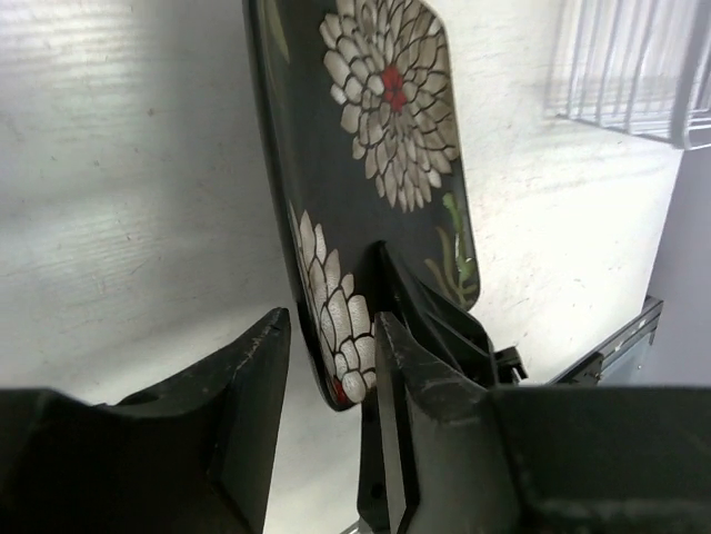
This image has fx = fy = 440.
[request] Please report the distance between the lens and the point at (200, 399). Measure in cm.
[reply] 7.3 cm.
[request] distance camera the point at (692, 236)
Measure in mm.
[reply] 657 mm.
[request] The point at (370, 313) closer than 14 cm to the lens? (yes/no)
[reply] No.
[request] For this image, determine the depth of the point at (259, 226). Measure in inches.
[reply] 10.1 in.
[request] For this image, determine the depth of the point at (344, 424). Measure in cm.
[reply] 36.0 cm.
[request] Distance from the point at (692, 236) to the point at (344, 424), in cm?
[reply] 63.1 cm.
